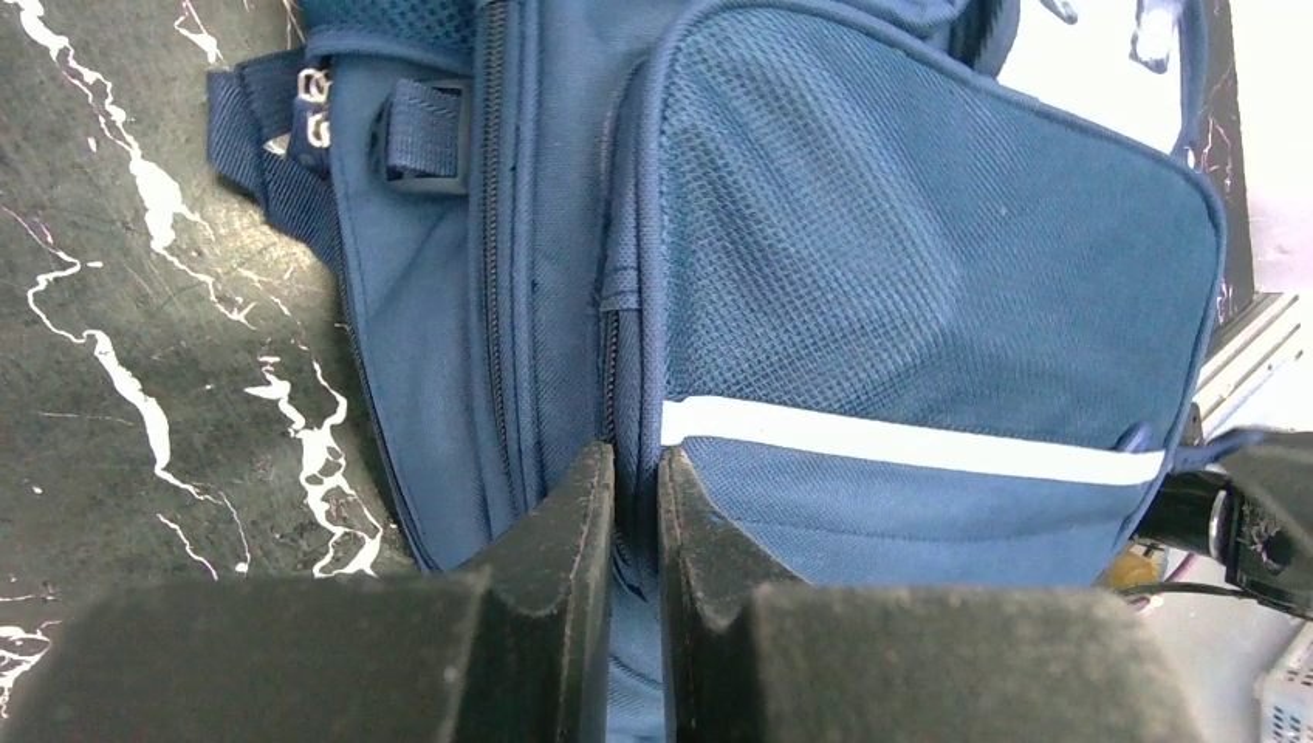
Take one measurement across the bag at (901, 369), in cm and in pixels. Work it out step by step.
Actual size ≈ 28.7 cm
Edges: (361, 369), (1199, 369)
Size in the image = 1199 - 361 = 838 px
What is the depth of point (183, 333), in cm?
22.1
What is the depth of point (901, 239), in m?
0.159
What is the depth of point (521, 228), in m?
0.142
